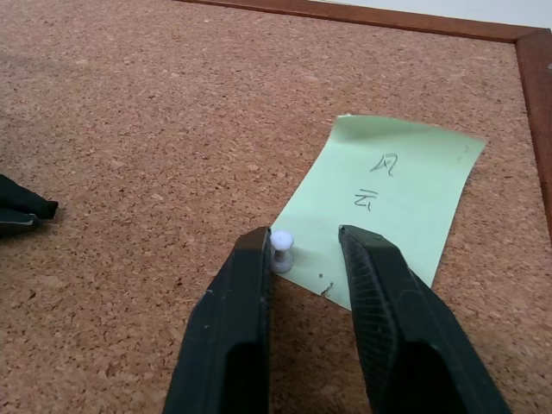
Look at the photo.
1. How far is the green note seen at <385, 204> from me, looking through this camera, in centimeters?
11.4
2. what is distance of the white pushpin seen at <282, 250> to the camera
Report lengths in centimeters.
9.4
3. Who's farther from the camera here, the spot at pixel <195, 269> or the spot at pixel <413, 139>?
spot at pixel <413, 139>
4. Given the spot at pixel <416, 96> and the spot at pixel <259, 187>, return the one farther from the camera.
spot at pixel <416, 96>
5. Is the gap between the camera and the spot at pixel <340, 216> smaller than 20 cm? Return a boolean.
True
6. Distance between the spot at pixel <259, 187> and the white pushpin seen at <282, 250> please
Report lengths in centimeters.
3.4
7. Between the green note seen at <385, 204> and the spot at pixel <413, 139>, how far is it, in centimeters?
3.3
